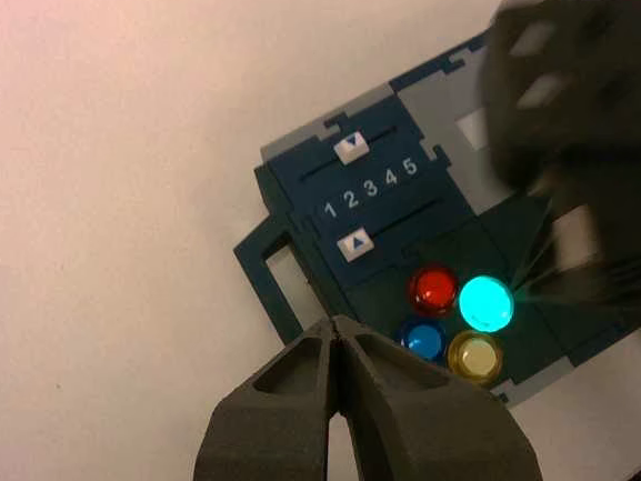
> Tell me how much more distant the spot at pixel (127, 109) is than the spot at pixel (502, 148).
297mm
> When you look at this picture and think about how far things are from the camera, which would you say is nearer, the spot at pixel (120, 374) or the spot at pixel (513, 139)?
The spot at pixel (513, 139)
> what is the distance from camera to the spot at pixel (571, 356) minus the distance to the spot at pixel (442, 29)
-142mm
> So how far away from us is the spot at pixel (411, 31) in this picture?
436mm
